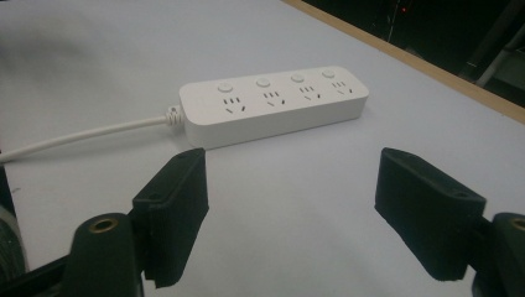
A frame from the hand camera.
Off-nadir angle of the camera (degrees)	45
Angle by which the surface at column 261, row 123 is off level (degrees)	88
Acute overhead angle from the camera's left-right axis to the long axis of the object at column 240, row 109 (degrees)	23
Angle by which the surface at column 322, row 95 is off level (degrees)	1
